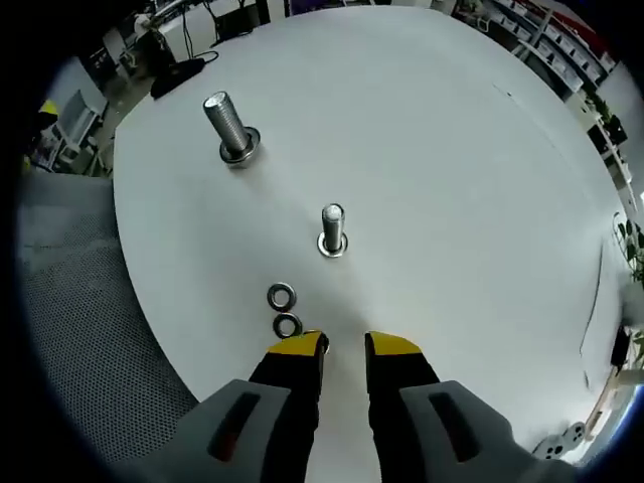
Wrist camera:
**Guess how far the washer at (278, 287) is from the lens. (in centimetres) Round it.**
13

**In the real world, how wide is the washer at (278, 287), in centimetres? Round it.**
2

